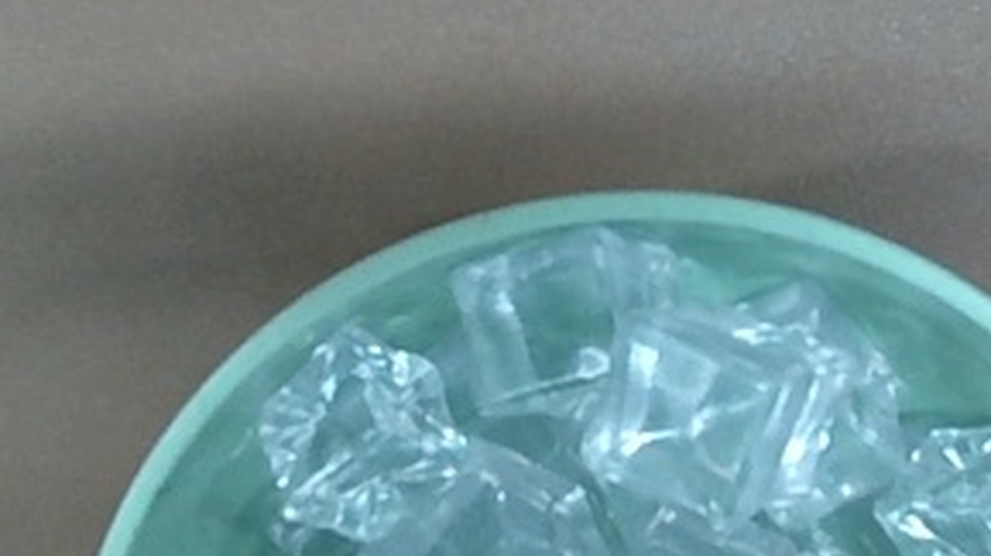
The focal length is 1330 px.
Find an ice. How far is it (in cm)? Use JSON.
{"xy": [546, 303], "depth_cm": 16.5}
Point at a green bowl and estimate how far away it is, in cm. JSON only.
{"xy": [186, 540], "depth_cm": 16.1}
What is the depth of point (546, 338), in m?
0.167
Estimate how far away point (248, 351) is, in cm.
15.3
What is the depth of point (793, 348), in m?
0.169
